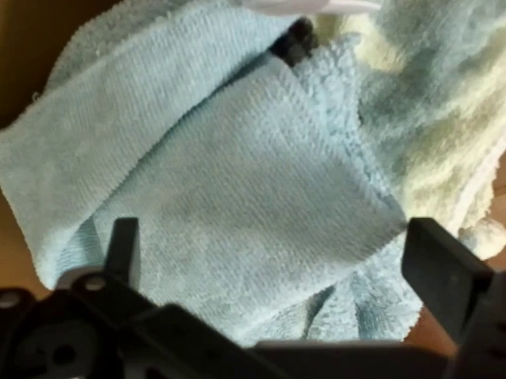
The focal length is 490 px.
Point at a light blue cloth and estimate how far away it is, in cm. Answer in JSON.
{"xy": [178, 133], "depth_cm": 17.4}
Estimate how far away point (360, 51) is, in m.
0.19
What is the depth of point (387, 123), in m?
0.19
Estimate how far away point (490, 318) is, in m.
0.10
